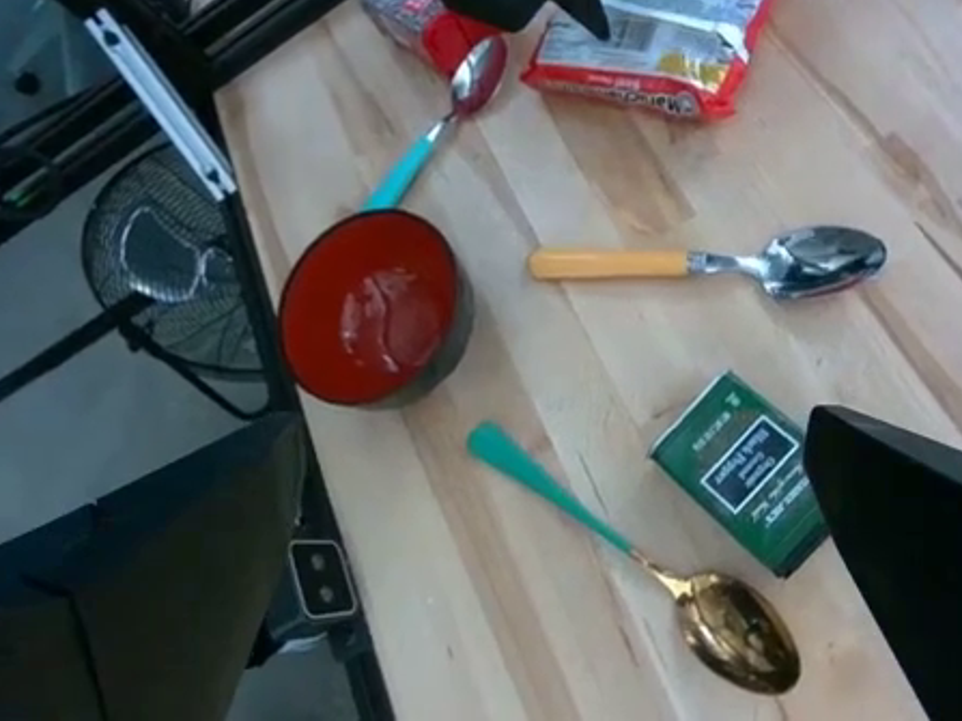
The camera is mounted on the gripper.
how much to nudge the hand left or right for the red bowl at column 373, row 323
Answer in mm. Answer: 89 mm left to line up with the red bowl at column 373, row 323.
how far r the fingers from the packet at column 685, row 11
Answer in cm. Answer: Estimated at 36.3 cm.
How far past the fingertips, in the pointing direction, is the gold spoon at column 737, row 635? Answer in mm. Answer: I'd say 144 mm.
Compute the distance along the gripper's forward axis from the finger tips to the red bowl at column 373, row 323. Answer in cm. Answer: The red bowl at column 373, row 323 is 29.3 cm ahead.
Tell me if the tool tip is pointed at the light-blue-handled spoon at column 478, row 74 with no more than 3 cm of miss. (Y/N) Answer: N
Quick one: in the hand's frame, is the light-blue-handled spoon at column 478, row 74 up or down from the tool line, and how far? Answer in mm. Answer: The TCP, moving up or down in the end effector's frame to center on the light-blue-handled spoon at column 478, row 74, needs to go 50 mm up.
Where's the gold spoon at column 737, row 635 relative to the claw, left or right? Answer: Confirmed: right.
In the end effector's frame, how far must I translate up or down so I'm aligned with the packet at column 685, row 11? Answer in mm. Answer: The up/down offset of the packet at column 685, row 11 from the tool axis, in the end effector's frame, is 85 mm up.
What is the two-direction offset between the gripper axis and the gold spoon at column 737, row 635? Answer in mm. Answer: The in-plane displacement from the gripper axis to the gold spoon at column 737, row 635 amounts to 91 mm right and 179 mm down.
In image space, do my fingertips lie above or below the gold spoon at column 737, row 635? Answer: The fingertips appear above the gold spoon at column 737, row 635 in the picture.
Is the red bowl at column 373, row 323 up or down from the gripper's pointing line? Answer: In the end effector's frame, the vertical direction toward the red bowl at column 373, row 323 is down.
